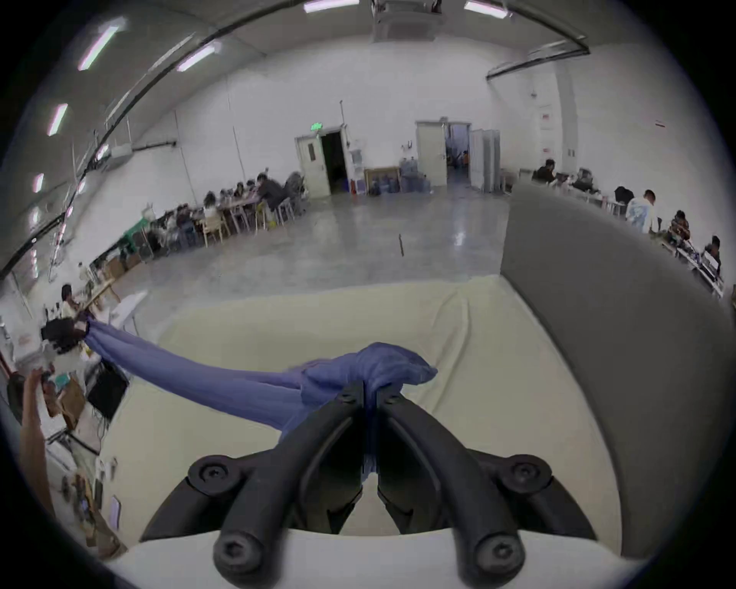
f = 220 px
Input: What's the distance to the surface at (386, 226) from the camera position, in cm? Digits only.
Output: 330.7
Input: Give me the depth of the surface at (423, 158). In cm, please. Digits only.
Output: 557.9
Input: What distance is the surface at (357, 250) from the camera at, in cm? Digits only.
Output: 268.4
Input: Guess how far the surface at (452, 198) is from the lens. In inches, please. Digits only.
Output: 186.9
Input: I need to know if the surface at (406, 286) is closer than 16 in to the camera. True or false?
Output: false
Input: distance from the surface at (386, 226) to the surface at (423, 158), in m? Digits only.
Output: 4.008
